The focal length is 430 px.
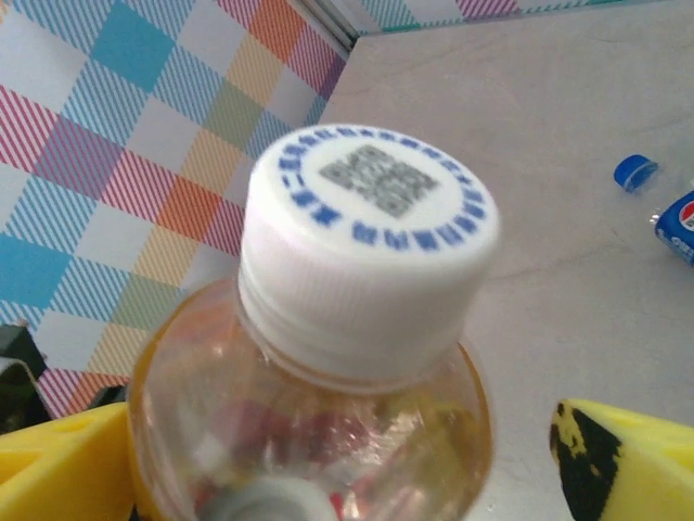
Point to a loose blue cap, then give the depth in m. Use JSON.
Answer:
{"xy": [634, 172], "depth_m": 0.374}

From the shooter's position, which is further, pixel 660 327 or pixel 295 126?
pixel 295 126

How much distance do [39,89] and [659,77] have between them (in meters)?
0.71

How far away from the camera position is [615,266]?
39.1cm

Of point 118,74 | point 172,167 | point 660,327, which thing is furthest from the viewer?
point 172,167

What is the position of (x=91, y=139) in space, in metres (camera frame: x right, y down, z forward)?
(-0.349, -0.171, 0.588)

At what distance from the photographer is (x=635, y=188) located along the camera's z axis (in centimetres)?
39.2

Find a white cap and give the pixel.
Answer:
(369, 233)

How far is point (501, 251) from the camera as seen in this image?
0.47 meters

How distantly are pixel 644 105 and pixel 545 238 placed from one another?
0.523 feet

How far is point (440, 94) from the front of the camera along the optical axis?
23.48 inches

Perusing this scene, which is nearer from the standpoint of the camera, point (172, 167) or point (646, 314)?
point (646, 314)

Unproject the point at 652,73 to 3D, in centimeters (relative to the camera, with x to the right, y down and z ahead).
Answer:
(31.2, -19.0, 42.5)

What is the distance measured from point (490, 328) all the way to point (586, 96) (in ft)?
0.90

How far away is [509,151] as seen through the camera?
1.639 ft

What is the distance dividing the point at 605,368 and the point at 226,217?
2.008 feet

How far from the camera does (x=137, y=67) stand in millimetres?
602

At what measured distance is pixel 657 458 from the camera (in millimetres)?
64

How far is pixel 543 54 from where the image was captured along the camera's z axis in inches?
20.13
